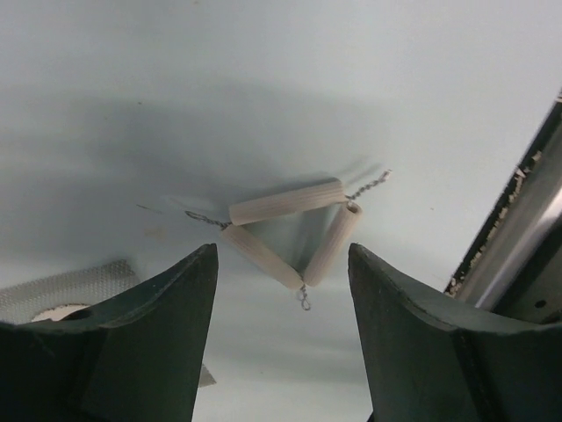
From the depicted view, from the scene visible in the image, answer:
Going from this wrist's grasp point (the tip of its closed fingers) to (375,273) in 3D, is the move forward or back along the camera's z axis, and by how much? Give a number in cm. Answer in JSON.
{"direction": "back", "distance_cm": 4.2}

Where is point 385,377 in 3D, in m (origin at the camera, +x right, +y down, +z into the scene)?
(0.028, 0.047, 0.097)

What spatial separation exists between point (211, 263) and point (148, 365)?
0.207 ft

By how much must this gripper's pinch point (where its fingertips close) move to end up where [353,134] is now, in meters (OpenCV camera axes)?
(0.032, -0.052, 0.005)

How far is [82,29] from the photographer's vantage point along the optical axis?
0.426 feet

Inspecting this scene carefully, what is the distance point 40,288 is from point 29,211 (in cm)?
5.4

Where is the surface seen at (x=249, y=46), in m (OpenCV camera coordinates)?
(-0.014, -0.066, 0.135)

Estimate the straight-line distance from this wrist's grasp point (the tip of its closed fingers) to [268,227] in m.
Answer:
0.030

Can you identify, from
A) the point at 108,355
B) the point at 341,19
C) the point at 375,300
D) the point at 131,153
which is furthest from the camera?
the point at 131,153

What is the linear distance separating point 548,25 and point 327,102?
0.090 metres

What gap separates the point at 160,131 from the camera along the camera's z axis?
152 mm

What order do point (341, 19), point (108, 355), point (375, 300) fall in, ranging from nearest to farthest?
point (108, 355)
point (375, 300)
point (341, 19)

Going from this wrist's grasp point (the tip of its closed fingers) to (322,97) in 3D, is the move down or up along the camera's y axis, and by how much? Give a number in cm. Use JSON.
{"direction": "up", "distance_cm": 6.6}

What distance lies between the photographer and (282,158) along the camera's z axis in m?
0.159

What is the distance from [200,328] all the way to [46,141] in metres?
0.111

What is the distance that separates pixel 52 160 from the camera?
0.515 ft

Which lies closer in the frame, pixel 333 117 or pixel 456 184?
pixel 333 117

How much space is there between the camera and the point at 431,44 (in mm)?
136

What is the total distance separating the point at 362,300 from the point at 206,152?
0.093 metres

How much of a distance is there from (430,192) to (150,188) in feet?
0.456

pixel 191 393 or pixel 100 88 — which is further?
pixel 100 88

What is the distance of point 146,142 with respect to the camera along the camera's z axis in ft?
0.507

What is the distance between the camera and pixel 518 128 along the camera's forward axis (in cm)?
15.6

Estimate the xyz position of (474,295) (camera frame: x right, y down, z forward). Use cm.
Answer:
(11.4, 5.0, 20.5)

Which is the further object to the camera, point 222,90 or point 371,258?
point 222,90

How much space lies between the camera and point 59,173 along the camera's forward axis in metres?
0.161

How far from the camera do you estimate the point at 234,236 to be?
173mm
